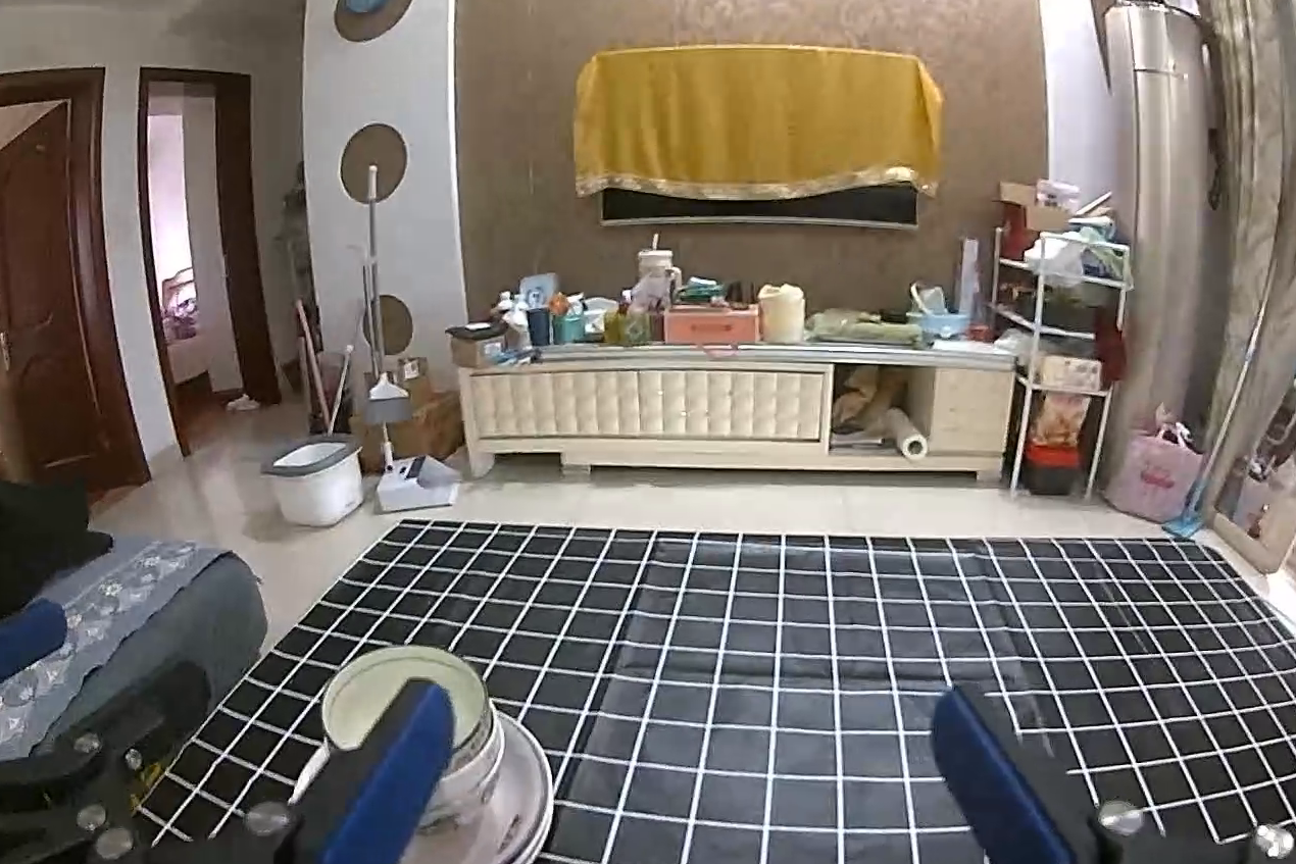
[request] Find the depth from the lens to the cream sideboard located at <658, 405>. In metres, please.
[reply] It's roughly 1.855 metres from the lens.
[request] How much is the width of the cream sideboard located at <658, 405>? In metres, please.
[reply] Something like 0.364 metres.
